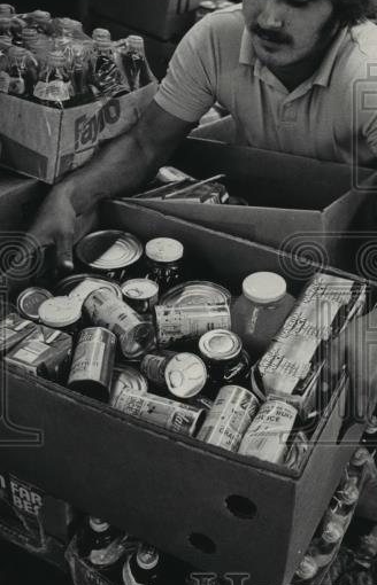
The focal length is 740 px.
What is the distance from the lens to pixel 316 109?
5.99ft

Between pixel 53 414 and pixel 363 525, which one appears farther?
pixel 363 525

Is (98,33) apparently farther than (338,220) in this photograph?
Yes

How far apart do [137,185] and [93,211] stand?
21 cm

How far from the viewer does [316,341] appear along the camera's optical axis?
131cm

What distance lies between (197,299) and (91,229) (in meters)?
0.37

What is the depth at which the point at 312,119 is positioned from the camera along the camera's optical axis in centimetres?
185

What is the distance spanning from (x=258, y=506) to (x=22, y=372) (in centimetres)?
43

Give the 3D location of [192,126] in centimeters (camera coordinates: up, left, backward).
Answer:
(44, -1, -193)

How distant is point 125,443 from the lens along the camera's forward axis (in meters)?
1.16

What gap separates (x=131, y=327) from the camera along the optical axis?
140cm

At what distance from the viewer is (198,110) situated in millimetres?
1910

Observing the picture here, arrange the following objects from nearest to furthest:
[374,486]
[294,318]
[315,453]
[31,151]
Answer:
[315,453], [294,318], [31,151], [374,486]

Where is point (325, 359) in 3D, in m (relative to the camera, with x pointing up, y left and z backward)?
(-0.12, -0.24, -1.29)

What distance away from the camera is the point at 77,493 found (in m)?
1.31

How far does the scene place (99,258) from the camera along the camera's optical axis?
158cm

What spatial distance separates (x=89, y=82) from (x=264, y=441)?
107 centimetres

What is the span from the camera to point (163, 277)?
1551 mm

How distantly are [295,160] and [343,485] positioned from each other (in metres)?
0.76

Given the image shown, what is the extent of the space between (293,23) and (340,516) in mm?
1090

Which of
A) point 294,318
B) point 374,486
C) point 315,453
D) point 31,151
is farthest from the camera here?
point 374,486

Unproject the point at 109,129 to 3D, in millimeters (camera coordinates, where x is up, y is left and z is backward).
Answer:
(399, 190, -1801)

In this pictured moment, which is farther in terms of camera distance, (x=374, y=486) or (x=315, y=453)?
(x=374, y=486)
